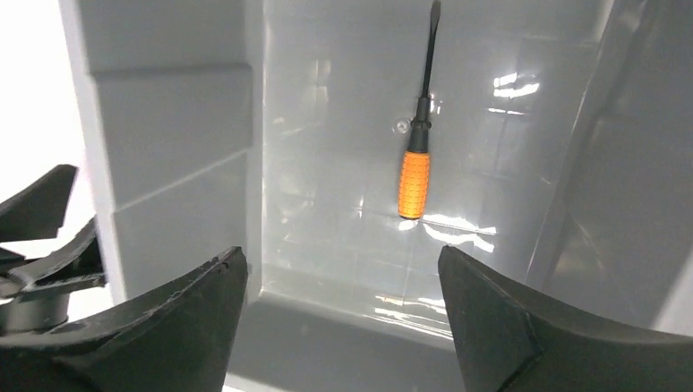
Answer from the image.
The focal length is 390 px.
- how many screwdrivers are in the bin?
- just one
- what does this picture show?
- it shows a screwdriver with an orange and black handle lying in a grey plastic bin, with two dark gripper fingers in the foreground.
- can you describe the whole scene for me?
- a camera looks down into a shiny grey bin that holds a single screwdriver with an orange and black handle. two dark gripper fingers reach in from the bottom of the view, and bright light reflects off the bin's floor. outside the bin on the left there's a bright white area and a blurry black object.
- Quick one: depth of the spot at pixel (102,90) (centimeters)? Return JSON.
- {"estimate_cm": 19.0}
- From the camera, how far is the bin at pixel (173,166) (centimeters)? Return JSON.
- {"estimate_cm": 24.9}
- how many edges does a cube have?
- twelve edges
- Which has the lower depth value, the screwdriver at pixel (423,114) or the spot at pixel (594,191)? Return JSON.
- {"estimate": "spot at pixel (594,191)"}
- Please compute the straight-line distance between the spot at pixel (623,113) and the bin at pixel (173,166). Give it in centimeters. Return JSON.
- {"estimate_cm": 27.4}
